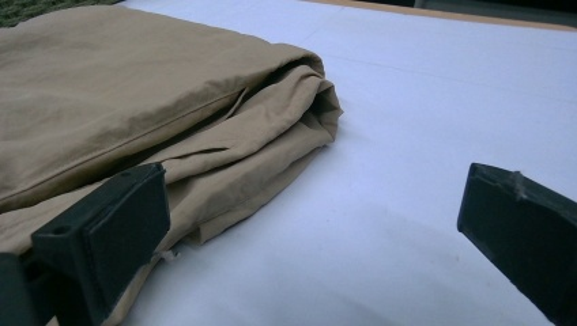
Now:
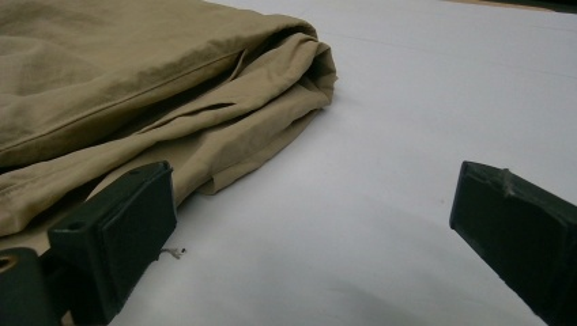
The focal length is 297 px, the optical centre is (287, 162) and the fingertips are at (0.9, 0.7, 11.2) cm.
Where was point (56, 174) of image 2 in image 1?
[24, 224]
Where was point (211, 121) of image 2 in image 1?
[200, 168]
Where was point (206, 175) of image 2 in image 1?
[191, 227]
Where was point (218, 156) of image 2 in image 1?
[204, 207]
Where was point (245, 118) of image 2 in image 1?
[238, 164]
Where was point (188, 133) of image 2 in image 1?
[174, 181]
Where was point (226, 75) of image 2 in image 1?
[224, 112]
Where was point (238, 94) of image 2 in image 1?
[233, 136]
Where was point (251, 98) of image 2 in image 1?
[245, 142]
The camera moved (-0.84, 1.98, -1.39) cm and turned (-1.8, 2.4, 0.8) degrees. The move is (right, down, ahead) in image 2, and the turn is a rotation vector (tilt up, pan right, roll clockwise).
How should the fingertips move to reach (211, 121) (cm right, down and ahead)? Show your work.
In image 1: (200, 168)
Lens distortion: small
Without the rotation = (200, 168) rotated by (1.8, -2.4, -0.8) degrees = (186, 160)
Disparity in y = 160 - 121 = 39 px
Pixels from centre = 160 - 162 = -2 px
Depth = (focal length · move down - pixels from centre · move ahead) / disparity = (297 · 1.98 - (-2) · (-1.39)) / 39 = (588.06 - 2.78) / 39 = 585.28 / 39 = 15.0 cm
Right of the camera = (x - centre x) · depth / focal length = (211 - 287) · 15.0 / 297 = -3.8 cm
Down from the camera = (y - centre y) · depth / focal length = (121 - 162) · 15.0 / 297 = -2.1 cm
From the fingertips = (right, down, depth) - fingertips = (-3.8, -2.1, 15.0) - (0.9, 0.7, 11.2) = (-4.7, -2.8, 3.8) cm
If I closed now, would that point be between the fingertips? no
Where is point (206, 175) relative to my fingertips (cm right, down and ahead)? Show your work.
In image 1: (191, 227)
Lens distortion: small
Without the rotation = (191, 227) rotated by (1.8, -2.4, -0.8) degrees = (179, 220)
Disparity in y = 220 - 175 = 45 px
Pixels from centre = 220 - 162 = 58 px
Depth = (focal length · move down - pixels from centre · move ahead) / disparity = (297 · 1.98 - 58 · (-1.39)) / 45 = (588.06 - (-80.62)) / 45 = 668.68 / 45 = 14.9 cm
Right of the camera = (x - centre x) · depth / focal length = (206 - 287) · 14.9 / 297 = -4.1 cm
Down from the camera = (y - centre y) · depth / focal length = (175 - 162) · 14.9 / 297 = 0.7 cm
From the fingertips = (right, down, depth) - fingertips = (-4.1, 0.7, 14.9) - (0.9, 0.7, 11.2) = (-5.0, 0.0, 3.7) cm
If I closed now, would that point be between the fingertips? no
